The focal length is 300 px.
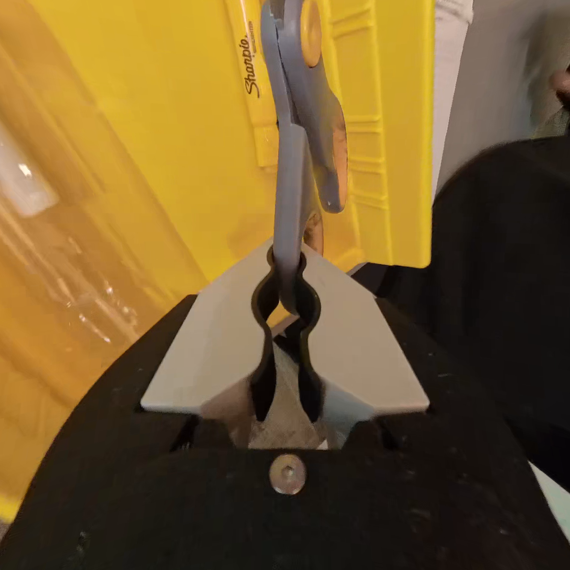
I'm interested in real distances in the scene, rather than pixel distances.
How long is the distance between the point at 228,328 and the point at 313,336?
23 mm

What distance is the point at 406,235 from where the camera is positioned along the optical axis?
0.187m

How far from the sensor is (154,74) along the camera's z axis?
151 millimetres

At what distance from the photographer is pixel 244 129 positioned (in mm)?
187

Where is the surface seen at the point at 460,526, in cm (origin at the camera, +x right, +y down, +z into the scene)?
(2.6, 3.5, 4.6)

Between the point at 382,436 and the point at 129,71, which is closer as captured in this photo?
the point at 382,436

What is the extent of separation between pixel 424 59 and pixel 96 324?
21.7 cm

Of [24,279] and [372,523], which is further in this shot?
[24,279]

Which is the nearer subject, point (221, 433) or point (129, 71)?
point (221, 433)

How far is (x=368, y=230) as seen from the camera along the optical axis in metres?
0.207

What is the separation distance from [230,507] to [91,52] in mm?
183

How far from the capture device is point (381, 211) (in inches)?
7.47

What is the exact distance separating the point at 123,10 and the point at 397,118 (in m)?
0.139

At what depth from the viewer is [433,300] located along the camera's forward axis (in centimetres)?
32.4

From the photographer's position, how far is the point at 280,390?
5.073ft

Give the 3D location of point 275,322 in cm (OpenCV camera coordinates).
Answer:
(-0.6, 2.5, 21.2)

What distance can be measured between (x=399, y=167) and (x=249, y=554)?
0.562ft

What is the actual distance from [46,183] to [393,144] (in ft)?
0.542

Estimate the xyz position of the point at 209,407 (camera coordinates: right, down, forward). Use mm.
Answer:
(-16, 26, 66)

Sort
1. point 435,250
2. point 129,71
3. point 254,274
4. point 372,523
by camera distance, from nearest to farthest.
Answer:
point 372,523 < point 254,274 < point 129,71 < point 435,250

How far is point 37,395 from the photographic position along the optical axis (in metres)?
0.125

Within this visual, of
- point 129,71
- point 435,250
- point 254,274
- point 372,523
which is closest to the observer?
point 372,523

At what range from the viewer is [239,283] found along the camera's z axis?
3.98 inches
